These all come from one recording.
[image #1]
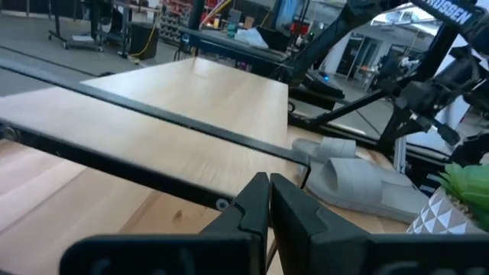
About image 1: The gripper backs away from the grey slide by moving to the left.
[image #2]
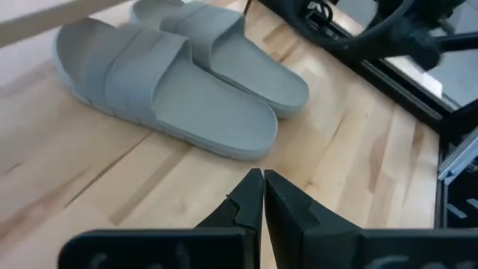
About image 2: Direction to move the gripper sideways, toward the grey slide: left.
